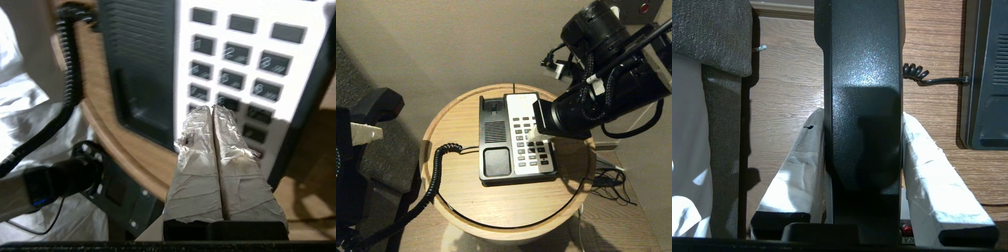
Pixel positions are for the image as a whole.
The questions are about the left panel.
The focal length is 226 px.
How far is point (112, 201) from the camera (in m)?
0.56
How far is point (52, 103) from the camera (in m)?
0.59
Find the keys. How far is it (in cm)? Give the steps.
Location: (236, 52)
Edge pixels: (224, 50), (248, 57)
Size in pixels = √((248 − 224)² + (57 − 50)²) = 25 px
Real size ≈ 1.4 cm
Depth = focal length × real size ÷ size in pixels = 226 × 1.4 ÷ 25 = 12.7 cm
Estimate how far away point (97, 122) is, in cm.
29.7
